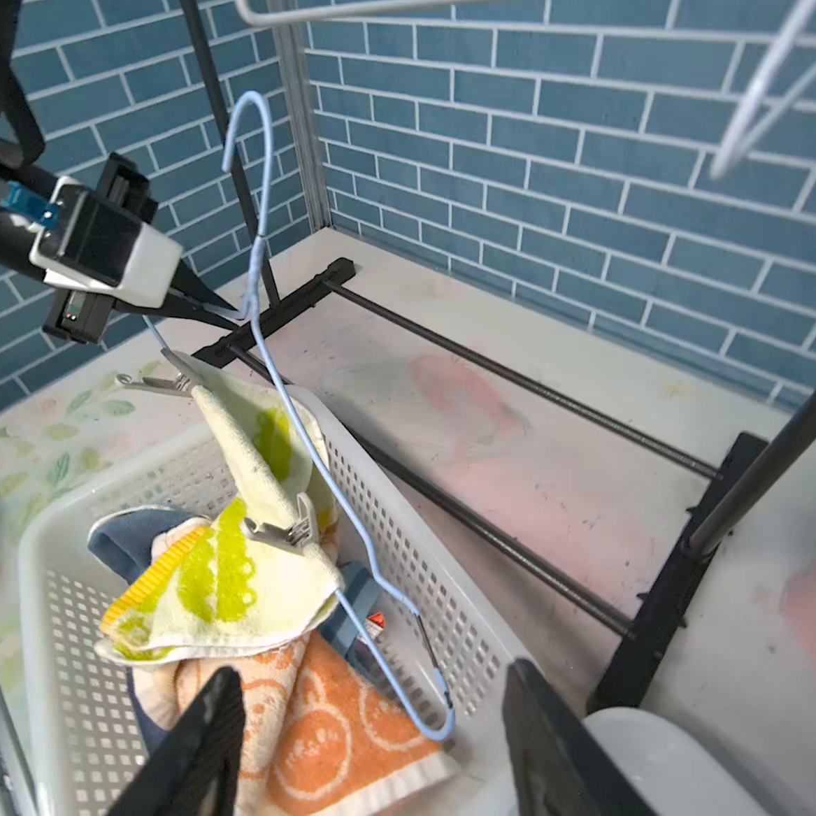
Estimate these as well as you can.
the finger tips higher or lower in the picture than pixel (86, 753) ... higher
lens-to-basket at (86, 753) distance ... 297 millimetres
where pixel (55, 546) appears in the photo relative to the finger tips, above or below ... above
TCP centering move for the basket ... left: 176 millimetres; down: 225 millimetres
